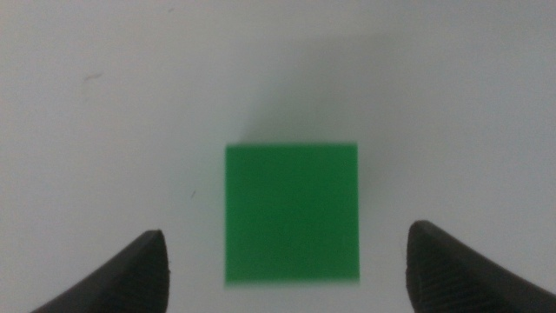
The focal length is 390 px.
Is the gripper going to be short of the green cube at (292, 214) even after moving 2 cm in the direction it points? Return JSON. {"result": true}
